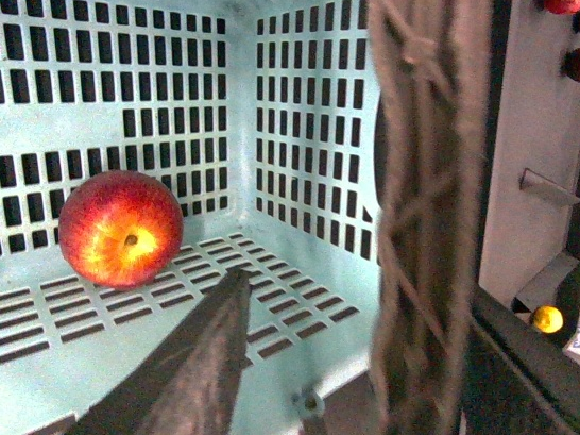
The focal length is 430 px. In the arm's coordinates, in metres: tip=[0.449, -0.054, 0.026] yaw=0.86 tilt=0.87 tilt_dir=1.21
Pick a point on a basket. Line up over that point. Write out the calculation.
Basket: pixel (198, 59)
Where the gripper would land: (11, 145)
Error right in the image ~ 0.133 m
Error up in the image ~ 0.059 m
Image right, in the arm's axes = (cos(yaw), sin(yaw)) = (cos(0.86), sin(0.86)) = (0.652, 0.758)
Image up, in the arm's axes = (-sin(yaw), cos(yaw)) = (-0.758, 0.652)
Move = error right * image right + error up * image up = 0.133 * (0.652, 0.758) + 0.059 * (-0.758, 0.652) = (0.042, 0.139) m
Goal = tip + move = (0.449, -0.054) + (0.042, 0.139) = (0.491, 0.085) m
Distance to move = sqrt(0.042**2 + 0.139**2) = 0.145 m
Lined up already (within 0.02 m)? 0.145 >= 0.02, so no
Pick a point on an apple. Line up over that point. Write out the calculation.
Apple: pixel (120, 226)
Where the gripper would land: (11, 145)
Error right in the image ~ 0.038 m
Error up in the image ~ -0.047 m
Image right, in the arm's axes = (cos(yaw), sin(yaw)) = (cos(0.86), sin(0.86)) = (0.652, 0.758)
Image up, in the arm's axes = (-sin(yaw), cos(yaw)) = (-0.758, 0.652)
Move = error right * image right + error up * image up = 0.038 * (0.652, 0.758) + (-0.047) * (-0.758, 0.652) = (0.060, -0.002) m
Goal = tip + move = (0.449, -0.054) + (0.060, -0.002) = (0.509, -0.056) m
Distance to move = sqrt(0.060**2 + (-0.002)**2) = 0.060 m
Lined up already (within 0.02 m)? 0.060 >= 0.02, so no
